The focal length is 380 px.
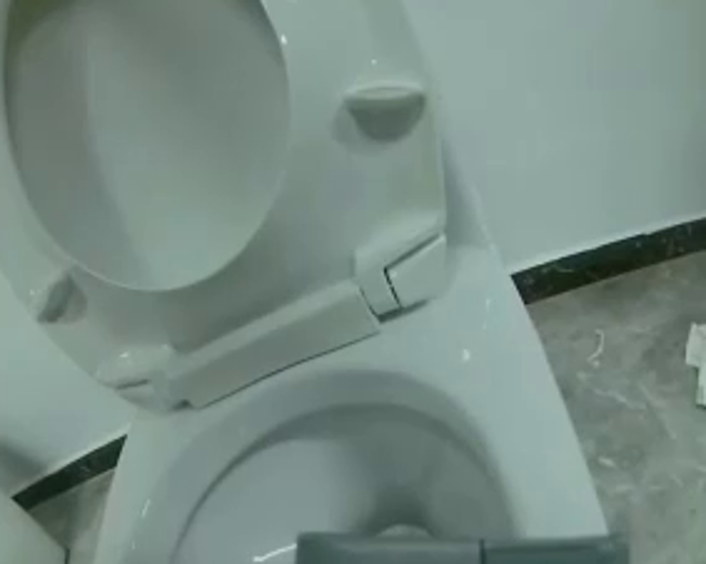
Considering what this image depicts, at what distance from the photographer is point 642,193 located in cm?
62.4

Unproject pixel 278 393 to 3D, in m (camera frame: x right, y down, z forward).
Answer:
(-0.060, 0.083, 0.287)

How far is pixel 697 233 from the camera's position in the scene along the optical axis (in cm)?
64.5

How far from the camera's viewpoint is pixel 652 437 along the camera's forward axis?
1.358ft

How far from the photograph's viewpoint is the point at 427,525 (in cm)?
32.7

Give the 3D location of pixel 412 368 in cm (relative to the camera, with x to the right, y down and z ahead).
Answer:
(3.7, 5.4, 23.5)

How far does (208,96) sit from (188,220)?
93 millimetres

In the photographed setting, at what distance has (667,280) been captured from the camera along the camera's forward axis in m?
0.641

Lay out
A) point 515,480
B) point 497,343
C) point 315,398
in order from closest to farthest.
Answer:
point 515,480
point 497,343
point 315,398

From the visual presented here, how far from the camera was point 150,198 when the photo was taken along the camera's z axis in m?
0.309

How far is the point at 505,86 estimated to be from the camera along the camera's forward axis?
0.550m

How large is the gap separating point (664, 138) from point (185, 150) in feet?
2.443

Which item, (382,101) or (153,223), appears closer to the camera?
(382,101)

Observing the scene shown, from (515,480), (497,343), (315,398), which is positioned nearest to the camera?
(515,480)

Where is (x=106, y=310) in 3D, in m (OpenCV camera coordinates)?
(-0.198, 0.012, 0.293)

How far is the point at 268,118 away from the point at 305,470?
0.994 feet

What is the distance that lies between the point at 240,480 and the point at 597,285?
76.8 centimetres

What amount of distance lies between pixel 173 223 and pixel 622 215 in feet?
2.467

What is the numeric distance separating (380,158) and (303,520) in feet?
1.096

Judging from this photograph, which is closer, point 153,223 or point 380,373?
point 380,373

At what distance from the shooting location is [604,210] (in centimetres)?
65.1

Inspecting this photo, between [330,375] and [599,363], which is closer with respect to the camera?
[330,375]

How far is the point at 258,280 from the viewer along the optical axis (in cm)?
27.3
